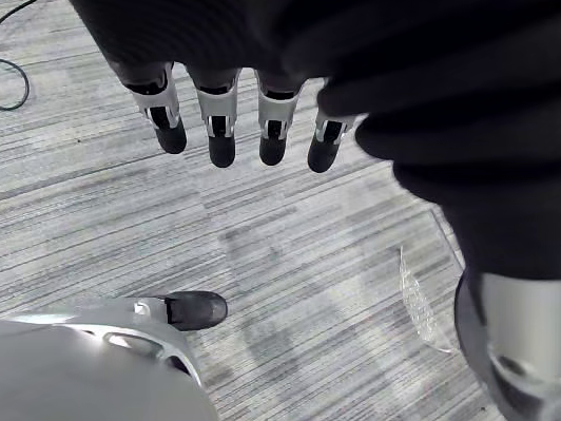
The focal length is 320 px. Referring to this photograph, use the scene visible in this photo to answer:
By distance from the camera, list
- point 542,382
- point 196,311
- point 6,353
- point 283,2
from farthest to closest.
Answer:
point 196,311 → point 6,353 → point 542,382 → point 283,2

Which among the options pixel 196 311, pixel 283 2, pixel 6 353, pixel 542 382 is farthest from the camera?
pixel 196 311

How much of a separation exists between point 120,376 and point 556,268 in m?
0.185

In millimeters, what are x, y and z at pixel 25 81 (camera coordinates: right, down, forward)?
(-472, -238, 589)

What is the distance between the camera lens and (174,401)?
0.182m

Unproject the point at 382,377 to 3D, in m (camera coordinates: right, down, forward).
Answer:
(0.197, 0.323, 0.617)

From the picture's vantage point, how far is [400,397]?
0.615m

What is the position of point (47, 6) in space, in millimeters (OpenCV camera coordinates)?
(-466, -407, 636)

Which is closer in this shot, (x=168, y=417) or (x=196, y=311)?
(x=168, y=417)

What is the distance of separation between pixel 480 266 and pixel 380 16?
67mm

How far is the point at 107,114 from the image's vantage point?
24.06 inches

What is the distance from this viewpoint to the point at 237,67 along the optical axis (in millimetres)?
87

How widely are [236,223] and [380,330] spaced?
35.9 cm

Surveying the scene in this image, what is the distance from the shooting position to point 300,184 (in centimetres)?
67.6

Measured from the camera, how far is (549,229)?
6.3cm

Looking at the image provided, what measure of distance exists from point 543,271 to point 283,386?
0.584 m

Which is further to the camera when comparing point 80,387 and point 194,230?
point 194,230

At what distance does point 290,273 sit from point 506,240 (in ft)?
1.851

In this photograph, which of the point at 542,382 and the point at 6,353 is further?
the point at 6,353

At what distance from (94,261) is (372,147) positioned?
58.8cm

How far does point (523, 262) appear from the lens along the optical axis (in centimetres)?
7.4

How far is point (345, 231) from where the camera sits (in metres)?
0.675

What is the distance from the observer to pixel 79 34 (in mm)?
638
